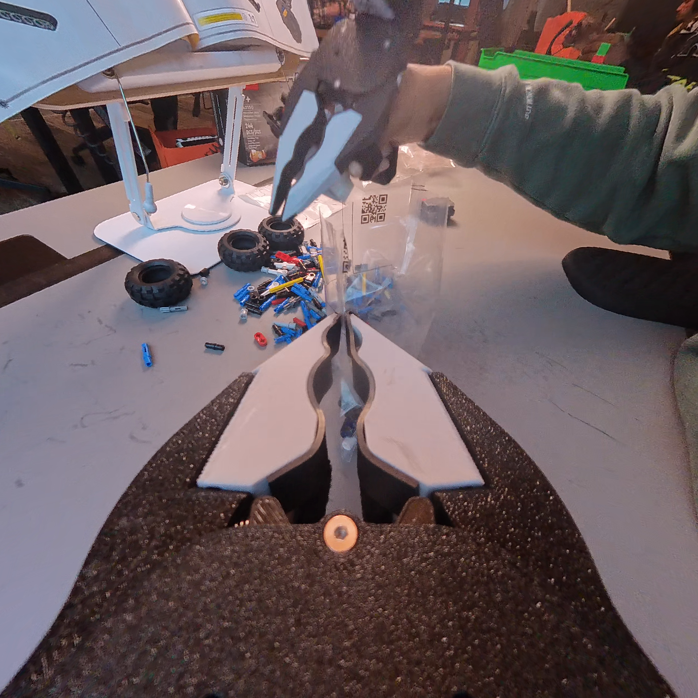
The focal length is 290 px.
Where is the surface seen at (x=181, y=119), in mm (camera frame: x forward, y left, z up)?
(2278, 1305, 1786)

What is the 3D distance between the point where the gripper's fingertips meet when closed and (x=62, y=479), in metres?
0.206

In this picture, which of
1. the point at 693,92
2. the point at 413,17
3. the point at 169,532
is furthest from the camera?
the point at 693,92

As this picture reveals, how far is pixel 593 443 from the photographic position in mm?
232

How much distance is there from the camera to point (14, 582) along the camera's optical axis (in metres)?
0.151

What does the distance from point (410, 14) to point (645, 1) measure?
430.1 centimetres

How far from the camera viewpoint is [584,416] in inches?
9.72

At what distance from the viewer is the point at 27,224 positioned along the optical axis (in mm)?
356

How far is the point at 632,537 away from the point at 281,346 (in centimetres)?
28.6

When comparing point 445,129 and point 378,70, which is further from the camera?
point 445,129

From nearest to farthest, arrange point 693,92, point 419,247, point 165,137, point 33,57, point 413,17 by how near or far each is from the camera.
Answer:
point 419,247
point 33,57
point 413,17
point 693,92
point 165,137

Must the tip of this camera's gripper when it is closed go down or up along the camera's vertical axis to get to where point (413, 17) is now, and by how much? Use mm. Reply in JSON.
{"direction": "up", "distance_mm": 235}

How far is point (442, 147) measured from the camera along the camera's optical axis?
0.998ft

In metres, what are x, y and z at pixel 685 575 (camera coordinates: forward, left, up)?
(0.179, -0.205, -0.138)

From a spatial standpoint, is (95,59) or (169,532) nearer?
(169,532)

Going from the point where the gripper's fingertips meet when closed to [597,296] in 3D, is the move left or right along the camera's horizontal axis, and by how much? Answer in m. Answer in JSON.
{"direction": "right", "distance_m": 0.291}

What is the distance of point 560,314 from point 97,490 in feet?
1.453

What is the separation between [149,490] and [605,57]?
95.19 inches

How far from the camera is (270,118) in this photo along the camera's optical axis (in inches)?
19.45

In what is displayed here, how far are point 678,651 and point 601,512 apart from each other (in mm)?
66

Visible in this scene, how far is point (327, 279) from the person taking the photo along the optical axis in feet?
0.474

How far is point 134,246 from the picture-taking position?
33.9 centimetres

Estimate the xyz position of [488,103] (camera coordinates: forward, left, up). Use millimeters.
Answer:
(275, -131, 231)

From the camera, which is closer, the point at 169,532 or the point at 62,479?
the point at 169,532

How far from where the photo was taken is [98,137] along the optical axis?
1.398m

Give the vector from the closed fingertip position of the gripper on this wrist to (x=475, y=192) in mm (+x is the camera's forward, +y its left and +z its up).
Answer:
(389, -234, 276)

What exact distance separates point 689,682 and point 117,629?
0.266 metres
